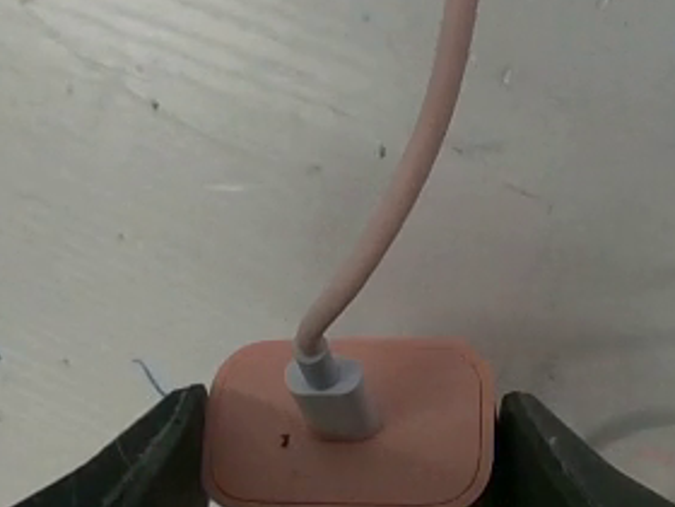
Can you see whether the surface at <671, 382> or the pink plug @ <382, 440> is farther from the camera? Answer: The surface at <671, 382> is deeper.
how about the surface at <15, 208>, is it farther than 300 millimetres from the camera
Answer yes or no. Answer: no
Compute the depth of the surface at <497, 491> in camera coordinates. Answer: I'd say 137 millimetres.
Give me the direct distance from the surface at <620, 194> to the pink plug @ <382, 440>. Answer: I'd say 64 millimetres.
